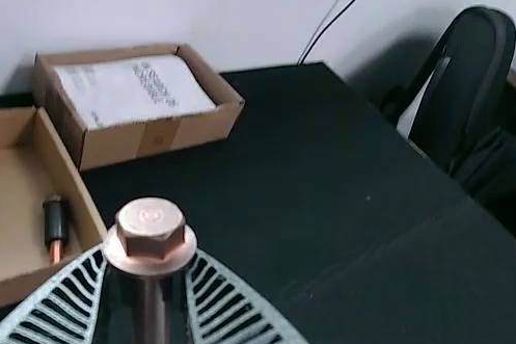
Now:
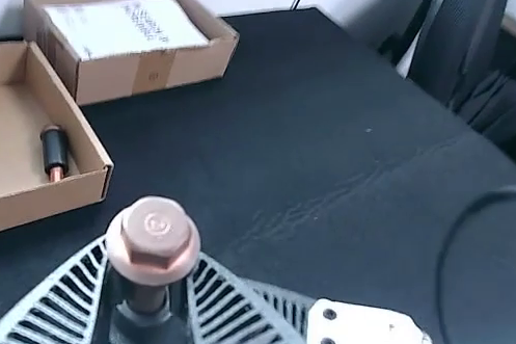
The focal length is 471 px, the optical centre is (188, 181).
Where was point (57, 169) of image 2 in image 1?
[57, 243]
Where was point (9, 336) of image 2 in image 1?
on the gripper
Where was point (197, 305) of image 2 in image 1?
on the gripper
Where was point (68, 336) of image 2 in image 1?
on the gripper
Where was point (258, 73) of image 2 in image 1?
[261, 134]
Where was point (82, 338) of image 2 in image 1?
on the gripper
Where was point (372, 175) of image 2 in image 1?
[370, 246]
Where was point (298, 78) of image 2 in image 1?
[301, 139]
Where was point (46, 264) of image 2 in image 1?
out of view
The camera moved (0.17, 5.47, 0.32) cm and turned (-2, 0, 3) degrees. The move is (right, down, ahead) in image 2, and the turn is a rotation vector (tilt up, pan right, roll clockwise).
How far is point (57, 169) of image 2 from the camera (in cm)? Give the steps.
In image 1: (57, 243)
Lens distortion: small
With the camera's turn undone = (57, 243) rotated by (2, 0, -3) degrees = (61, 233)
Shift in y = 233 − 169 = 64 px
Pixels from centre = 233 − 181 = 52 px
Depth = (focal length × move down − pixels from centre × move ahead) ÷ shift = (471 × 5.47 − 52 × 0.32) ÷ 64 = (2576.37 − 16.64) ÷ 64 = 2559.73 ÷ 64 = 40.0 cm
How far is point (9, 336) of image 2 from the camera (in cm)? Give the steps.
In image 1: it moves with the camera, so can't triangulate
Depth ≈ 9.1 cm
